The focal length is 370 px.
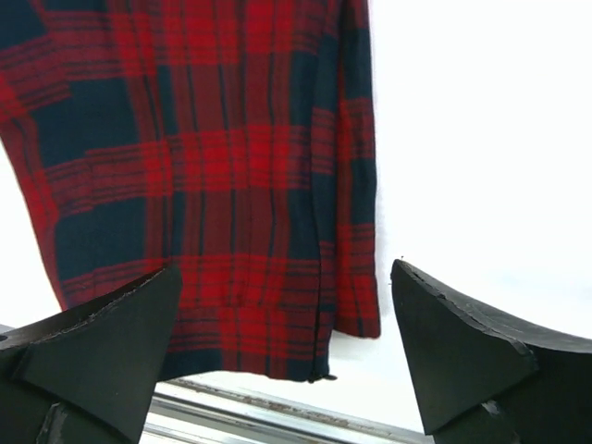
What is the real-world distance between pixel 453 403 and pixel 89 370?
0.089 metres

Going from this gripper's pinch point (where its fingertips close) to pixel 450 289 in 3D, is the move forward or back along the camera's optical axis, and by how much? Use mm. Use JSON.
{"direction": "back", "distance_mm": 38}

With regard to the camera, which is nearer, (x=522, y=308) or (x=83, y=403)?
(x=83, y=403)

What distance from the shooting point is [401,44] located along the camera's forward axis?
9.51 inches

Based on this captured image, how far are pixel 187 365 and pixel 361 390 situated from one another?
0.131 meters

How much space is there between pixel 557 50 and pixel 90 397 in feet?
0.985

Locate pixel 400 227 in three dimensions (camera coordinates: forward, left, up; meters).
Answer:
(0.255, -0.071, -0.002)

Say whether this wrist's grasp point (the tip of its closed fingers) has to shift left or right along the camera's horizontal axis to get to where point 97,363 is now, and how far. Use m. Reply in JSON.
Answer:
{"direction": "left", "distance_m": 0.043}

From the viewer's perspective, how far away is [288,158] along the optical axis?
0.220 m

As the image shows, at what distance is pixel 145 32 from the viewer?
22.8cm

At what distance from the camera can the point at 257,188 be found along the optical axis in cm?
23.1

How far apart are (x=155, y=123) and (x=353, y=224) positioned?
0.146 m

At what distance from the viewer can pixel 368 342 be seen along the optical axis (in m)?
0.266

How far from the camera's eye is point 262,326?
21.7cm

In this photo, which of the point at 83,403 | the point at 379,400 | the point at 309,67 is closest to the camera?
the point at 83,403

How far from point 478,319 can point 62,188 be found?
25.6 centimetres

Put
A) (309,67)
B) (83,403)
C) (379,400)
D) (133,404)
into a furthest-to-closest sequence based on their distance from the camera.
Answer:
(379,400)
(309,67)
(133,404)
(83,403)

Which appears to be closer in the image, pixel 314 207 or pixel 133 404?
pixel 133 404

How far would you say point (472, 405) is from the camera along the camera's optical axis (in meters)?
0.081

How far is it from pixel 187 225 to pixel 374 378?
17.4 cm

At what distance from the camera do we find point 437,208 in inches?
9.86

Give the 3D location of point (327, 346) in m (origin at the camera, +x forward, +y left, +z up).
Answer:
(0.223, -0.018, -0.074)

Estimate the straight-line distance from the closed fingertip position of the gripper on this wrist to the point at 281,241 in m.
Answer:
0.075

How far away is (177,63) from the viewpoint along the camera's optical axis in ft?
0.757

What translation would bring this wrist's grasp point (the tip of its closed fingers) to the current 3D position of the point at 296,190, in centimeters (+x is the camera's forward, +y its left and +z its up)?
(7.1, -0.4, 4.0)

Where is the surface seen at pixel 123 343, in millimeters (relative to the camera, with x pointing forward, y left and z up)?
(101, 48, -33)

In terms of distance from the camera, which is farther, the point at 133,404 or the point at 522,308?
the point at 522,308
